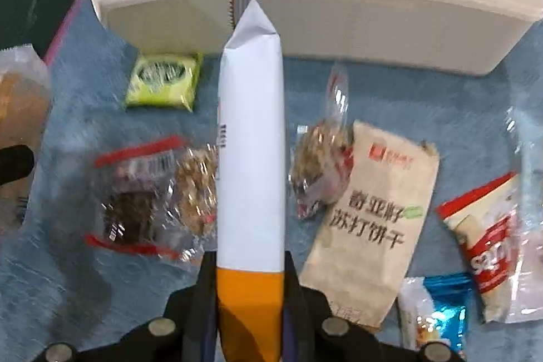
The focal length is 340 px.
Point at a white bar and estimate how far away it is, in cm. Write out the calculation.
Position in the image: (251, 146)
Endpoints: (217, 205), (285, 206)
Span in the image = √((285 - 217)² + (206 - 205)²) = 68 px
Physical span ≈ 1.9 cm
Distance = focal length × physical span / span in the image = 340 × 1.9 / 68 = 9.5 cm
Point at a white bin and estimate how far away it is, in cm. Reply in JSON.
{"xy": [317, 29], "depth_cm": 19.9}
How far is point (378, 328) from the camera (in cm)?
17.7
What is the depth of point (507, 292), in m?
0.149
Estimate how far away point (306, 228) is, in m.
0.211
